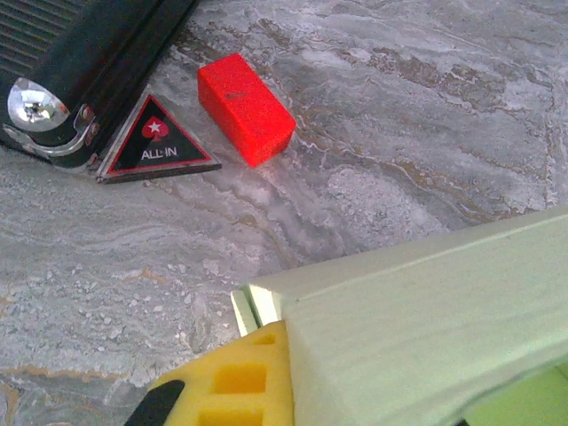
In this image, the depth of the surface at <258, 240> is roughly 20.5 centimeters.
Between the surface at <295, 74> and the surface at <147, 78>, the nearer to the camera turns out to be the surface at <147, 78>.
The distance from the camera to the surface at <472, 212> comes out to 24.1 centimeters.
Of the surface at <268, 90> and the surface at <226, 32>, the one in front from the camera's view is the surface at <268, 90>.
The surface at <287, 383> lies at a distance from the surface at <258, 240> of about 14.4 centimeters.
